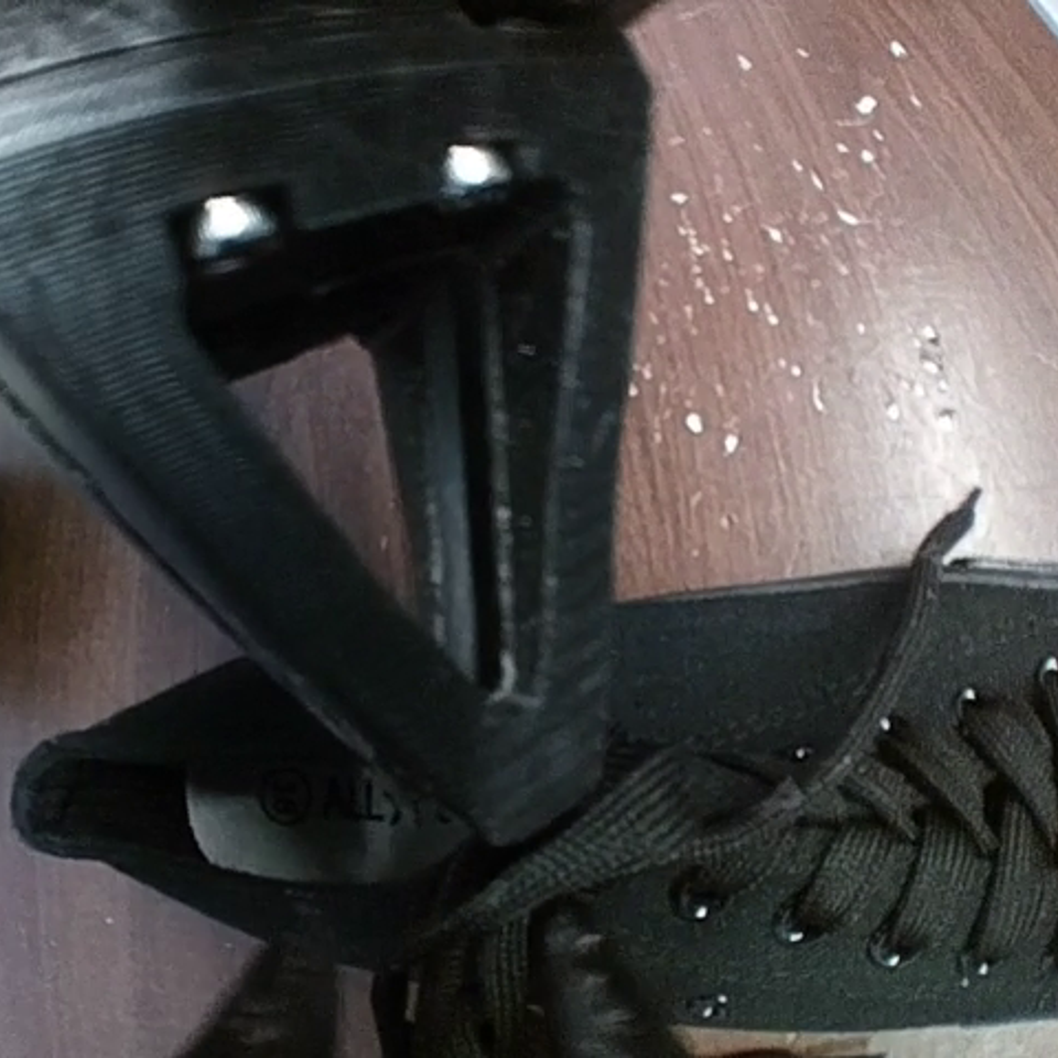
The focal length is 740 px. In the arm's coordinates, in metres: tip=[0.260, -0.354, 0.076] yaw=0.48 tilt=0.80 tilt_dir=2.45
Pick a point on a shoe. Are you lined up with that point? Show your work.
Shoe: at (845, 827)
Spot straight below the gripper: (550, 875)
Offset right in the image ≈ 0.056 m
Offset up in the image ≈ 0.013 m
Image right, in the arm's axes = (cos(yaw), sin(yaw)) = (cos(0.48), sin(0.48)) = (0.887, 0.462)
Image up, in the arm's axes = (-sin(yaw), cos(yaw)) = (-0.462, 0.887)
Move = offset right × image right + offset up × image up = 0.056 × (0.887, 0.462) + 0.013 × (-0.462, 0.887) = (0.044, 0.037) m
Target = tip + move = (0.260, -0.354) + (0.044, 0.037) = (0.304, -0.317) m
Distance to move = √(0.044² + 0.037²) = 0.057 m
Lined up (within 0.02 m)? 0.057 ≥ 0.02, so no
